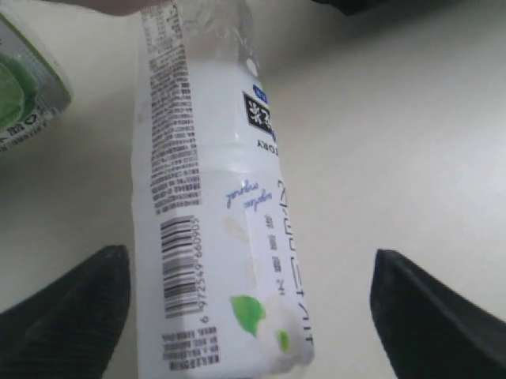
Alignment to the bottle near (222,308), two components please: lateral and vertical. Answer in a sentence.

Before approaching the bottle near (222,308), the arm must first move 1.0 cm to the left and 0.8 cm down.

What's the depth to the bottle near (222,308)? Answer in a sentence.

Looking through the camera, the bottle near (222,308) is about 11.7 cm away.

